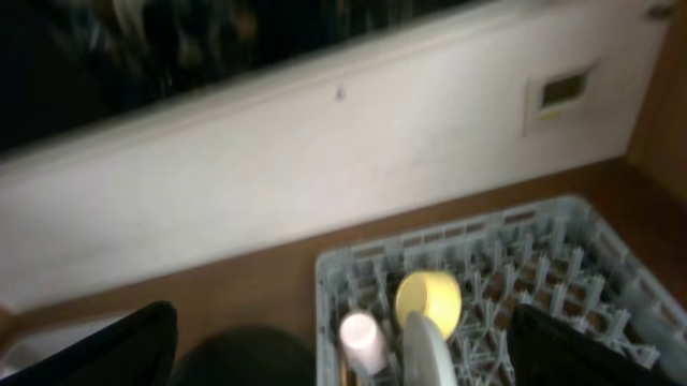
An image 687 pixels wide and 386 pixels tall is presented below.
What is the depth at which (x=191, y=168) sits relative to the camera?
723 mm

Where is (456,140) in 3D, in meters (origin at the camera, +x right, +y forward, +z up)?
(0.243, 0.728, 0.106)

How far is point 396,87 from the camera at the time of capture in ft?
2.124

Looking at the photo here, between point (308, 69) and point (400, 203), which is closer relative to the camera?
point (308, 69)

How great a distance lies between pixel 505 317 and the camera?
22.73 inches

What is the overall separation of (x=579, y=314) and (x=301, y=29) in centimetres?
66.3

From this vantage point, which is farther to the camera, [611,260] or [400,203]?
[400,203]

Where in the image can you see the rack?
(515, 257)

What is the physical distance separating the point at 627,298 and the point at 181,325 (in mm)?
834

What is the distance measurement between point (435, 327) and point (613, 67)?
612mm

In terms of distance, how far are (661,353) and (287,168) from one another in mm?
670

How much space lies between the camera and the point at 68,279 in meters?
0.897

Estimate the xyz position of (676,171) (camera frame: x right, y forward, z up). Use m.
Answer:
(0.643, 0.660, 0.040)

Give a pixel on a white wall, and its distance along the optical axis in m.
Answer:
[321,161], 0.735 m

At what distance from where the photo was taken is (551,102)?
687 mm

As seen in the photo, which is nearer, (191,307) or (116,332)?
(116,332)

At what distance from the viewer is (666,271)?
57.2cm

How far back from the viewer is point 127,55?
0.640m

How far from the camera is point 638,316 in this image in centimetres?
50.4
